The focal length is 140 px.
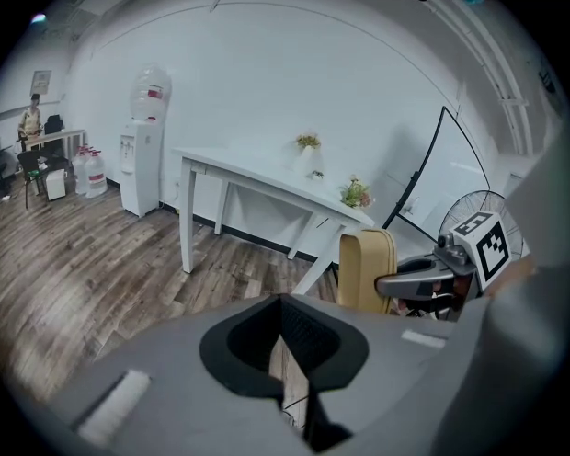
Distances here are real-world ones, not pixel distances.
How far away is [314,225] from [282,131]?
81.2 cm

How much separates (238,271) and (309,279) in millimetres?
546

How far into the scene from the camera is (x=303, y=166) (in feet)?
2.888

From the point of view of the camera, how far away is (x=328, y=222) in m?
1.224

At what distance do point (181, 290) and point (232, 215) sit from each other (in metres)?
0.747

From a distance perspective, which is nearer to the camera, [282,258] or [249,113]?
[249,113]

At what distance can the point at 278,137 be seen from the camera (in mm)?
891

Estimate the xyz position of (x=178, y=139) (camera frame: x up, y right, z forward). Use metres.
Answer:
(0.760, -0.899, 0.875)

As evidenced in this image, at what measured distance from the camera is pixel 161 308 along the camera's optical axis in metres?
0.543

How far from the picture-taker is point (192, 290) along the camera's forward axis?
725mm

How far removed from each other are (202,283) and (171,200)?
953 millimetres

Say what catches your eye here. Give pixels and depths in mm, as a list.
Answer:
- container (366, 271): 176 mm

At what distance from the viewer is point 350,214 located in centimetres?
53.5

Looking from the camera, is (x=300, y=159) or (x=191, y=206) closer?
(x=191, y=206)

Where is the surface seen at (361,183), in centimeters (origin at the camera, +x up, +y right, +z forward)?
(19.7, 34.1, 55.7)

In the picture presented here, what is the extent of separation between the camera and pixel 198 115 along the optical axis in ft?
2.599

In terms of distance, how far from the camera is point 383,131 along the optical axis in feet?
2.674

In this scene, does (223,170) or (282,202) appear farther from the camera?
(282,202)
